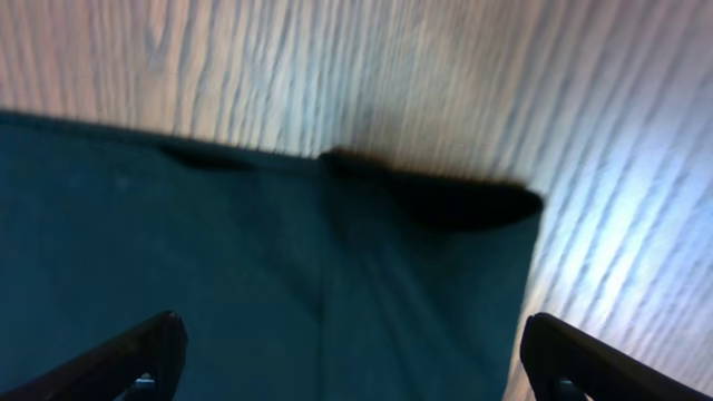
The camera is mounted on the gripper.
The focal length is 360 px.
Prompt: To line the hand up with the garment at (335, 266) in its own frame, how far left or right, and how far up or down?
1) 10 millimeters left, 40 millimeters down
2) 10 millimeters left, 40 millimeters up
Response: 1)

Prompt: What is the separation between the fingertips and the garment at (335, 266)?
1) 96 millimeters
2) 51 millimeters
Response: 1)

